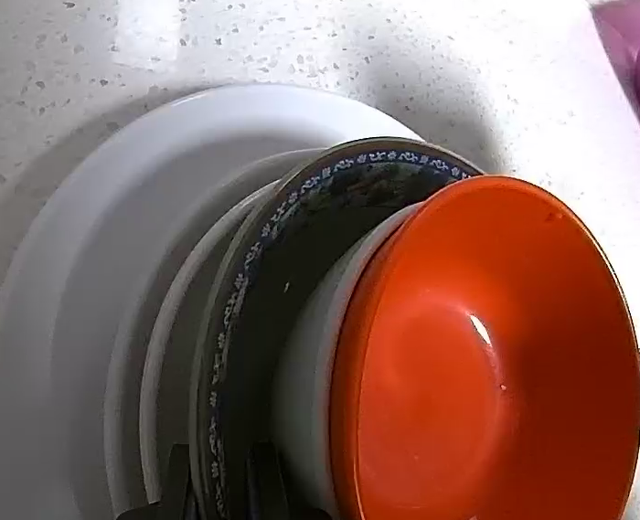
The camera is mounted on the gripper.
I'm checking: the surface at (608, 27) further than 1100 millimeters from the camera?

no

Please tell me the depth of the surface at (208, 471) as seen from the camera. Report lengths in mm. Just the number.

112

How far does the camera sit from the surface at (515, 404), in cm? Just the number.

18

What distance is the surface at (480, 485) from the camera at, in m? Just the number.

0.17

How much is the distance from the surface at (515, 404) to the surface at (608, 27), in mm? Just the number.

558

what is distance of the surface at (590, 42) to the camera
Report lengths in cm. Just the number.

46

